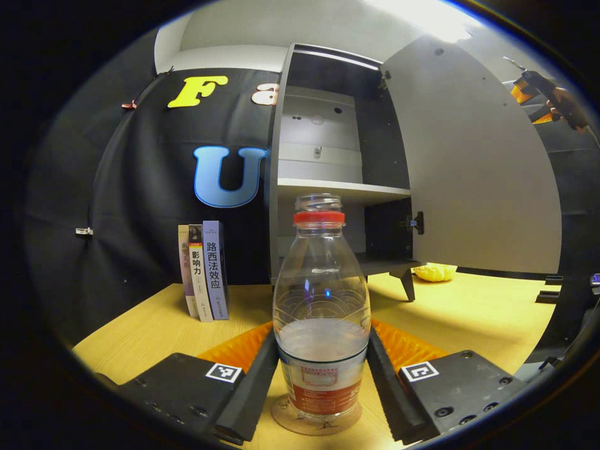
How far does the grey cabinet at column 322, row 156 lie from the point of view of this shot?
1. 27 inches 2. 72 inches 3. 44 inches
1
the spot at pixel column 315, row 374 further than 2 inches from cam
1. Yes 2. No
1
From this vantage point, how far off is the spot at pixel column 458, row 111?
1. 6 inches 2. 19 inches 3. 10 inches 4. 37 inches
3
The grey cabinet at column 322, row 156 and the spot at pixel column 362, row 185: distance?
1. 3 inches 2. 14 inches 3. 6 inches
2
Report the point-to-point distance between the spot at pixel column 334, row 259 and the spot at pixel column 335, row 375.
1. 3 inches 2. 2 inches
1
